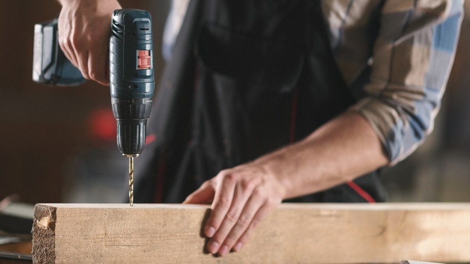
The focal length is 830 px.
How wide do my fingers need to spread to hold the gold twist drill bit at pixel (131, 181)?
0.6cm
Looking at the picture, what's the actual width of the cordless drill at pixel (121, 74)?
19.5cm
Who is nearer to the camera, the cordless drill at pixel (121, 74) or the drill battery pack at pixel (52, 58)?
the cordless drill
